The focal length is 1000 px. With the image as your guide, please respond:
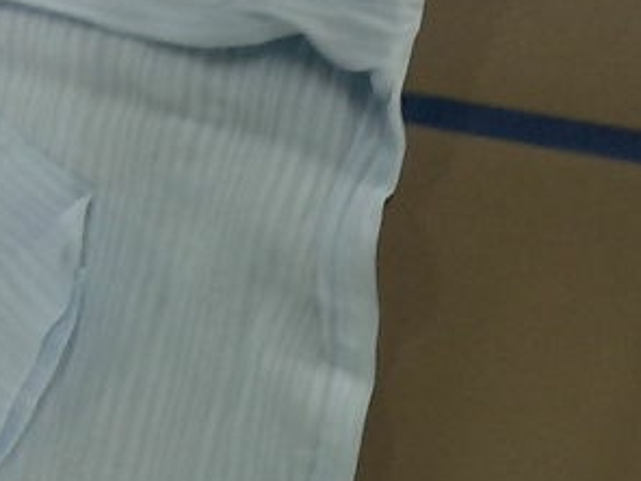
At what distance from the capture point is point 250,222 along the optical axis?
0.993ft

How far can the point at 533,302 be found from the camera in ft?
0.969

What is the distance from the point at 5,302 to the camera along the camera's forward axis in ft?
1.026

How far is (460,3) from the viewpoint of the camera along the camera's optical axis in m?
0.300

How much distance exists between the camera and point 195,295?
306 millimetres

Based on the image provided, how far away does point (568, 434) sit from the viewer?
293mm

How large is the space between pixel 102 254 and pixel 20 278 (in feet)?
0.086

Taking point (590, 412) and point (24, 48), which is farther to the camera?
point (24, 48)

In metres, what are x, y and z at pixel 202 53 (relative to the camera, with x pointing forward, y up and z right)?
(0.306, 0.056, -0.035)

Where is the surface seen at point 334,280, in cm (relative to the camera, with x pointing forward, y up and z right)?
(29.7, -1.2, 0.4)

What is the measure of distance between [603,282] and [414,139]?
71 mm

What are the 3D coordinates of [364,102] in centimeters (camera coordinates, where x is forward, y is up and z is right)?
(29.8, 4.1, 1.3)

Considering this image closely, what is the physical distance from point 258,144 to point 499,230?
0.077 meters

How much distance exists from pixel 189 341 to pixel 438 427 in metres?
0.079

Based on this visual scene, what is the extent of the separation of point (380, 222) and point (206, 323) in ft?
0.200

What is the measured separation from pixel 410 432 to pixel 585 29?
13.2cm

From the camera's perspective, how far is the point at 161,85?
1.009ft

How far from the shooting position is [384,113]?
295mm

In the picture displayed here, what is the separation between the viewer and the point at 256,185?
0.994 feet

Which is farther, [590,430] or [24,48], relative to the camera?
[24,48]
